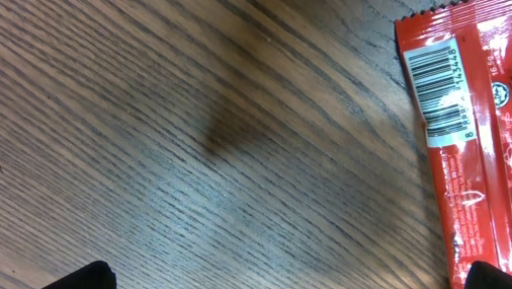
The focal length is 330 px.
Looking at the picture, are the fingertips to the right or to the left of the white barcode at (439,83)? Left
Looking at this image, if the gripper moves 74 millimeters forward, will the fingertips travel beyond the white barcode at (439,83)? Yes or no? Yes
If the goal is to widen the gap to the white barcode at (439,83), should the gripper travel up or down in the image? Down
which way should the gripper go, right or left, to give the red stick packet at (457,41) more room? Left
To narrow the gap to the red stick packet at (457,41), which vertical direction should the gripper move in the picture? Up
